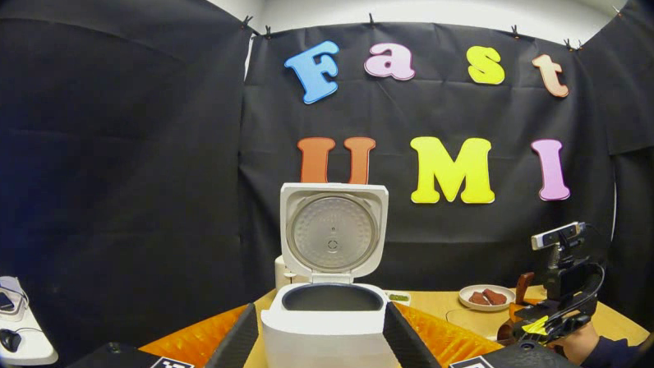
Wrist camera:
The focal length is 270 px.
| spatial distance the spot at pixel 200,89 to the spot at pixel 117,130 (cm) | 39.3 |
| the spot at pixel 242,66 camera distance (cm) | 107.1 |
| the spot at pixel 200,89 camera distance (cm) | 87.8 |
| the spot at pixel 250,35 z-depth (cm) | 109.5 |
